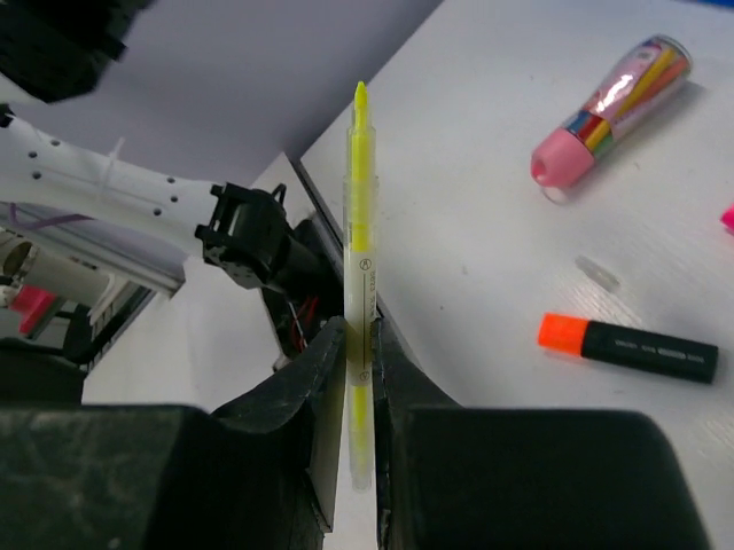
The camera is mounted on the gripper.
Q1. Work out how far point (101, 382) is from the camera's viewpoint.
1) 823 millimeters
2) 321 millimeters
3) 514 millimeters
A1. 1

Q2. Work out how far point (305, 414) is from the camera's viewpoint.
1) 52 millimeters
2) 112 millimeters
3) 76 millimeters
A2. 3

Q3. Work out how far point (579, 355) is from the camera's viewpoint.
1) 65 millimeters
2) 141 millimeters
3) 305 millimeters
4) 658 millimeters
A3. 3

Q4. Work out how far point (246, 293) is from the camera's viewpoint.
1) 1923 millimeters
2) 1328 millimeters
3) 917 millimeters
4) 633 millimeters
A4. 4

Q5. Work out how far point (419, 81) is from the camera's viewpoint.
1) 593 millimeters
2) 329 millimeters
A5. 1

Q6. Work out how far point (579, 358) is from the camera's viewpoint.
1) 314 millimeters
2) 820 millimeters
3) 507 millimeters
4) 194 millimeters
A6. 1

